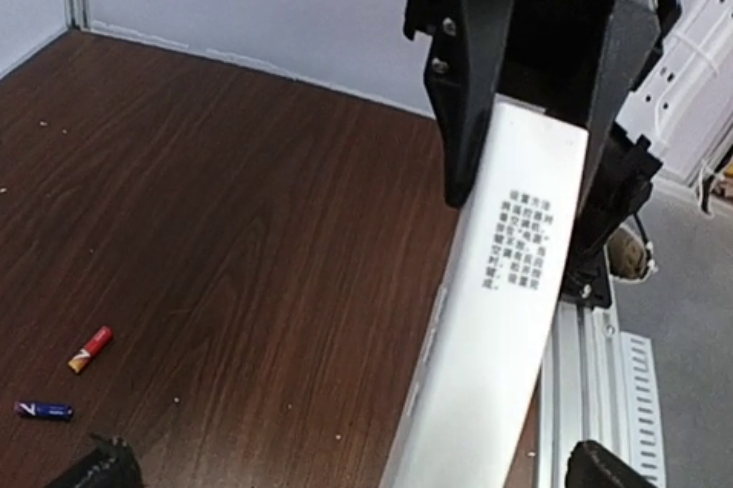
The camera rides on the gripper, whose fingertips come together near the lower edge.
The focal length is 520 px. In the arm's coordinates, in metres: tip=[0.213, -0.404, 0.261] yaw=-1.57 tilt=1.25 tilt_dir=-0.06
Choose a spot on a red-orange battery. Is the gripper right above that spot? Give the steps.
Red-orange battery: at (105, 333)
Spot straight below the gripper: below the image
Offset right in the image ≈ -0.151 m
Offset up in the image ≈ 0.163 m
Image right, in the arm's axes = (cos(yaw), sin(yaw)) = (cos(-1.57), sin(-1.57)) = (0.001, -1.000)
Image up, in the arm's axes = (-sin(yaw), cos(yaw)) = (1.000, 0.001)
Move = offset right × image right + offset up × image up = -0.151 × (0.001, -1.000) + 0.163 × (1.000, 0.001) = (0.163, 0.151) m
Target = tip + move = (0.213, -0.404) + (0.163, 0.151) = (0.376, -0.253) m
Length of the move = √(0.163² + 0.151²) = 0.222 m
Lined up (within 0.02 m)? 0.222 ≥ 0.02, so no
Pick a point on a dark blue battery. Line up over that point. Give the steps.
Dark blue battery: at (43, 410)
Spot straight below the gripper: below the image
Offset right in the image ≈ -0.179 m
Offset up in the image ≈ 0.091 m
Image right, in the arm's axes = (cos(yaw), sin(yaw)) = (cos(-1.57), sin(-1.57)) = (0.001, -1.000)
Image up, in the arm's axes = (-sin(yaw), cos(yaw)) = (1.000, 0.001)
Move = offset right × image right + offset up × image up = -0.179 × (0.001, -1.000) + 0.091 × (1.000, 0.001) = (0.091, 0.179) m
Target = tip + move = (0.213, -0.404) + (0.091, 0.179) = (0.304, -0.225) m
Length of the move = √(0.091² + 0.179²) = 0.201 m
Lined up to begin with (within 0.02 m)? 0.201 ≥ 0.02, so no
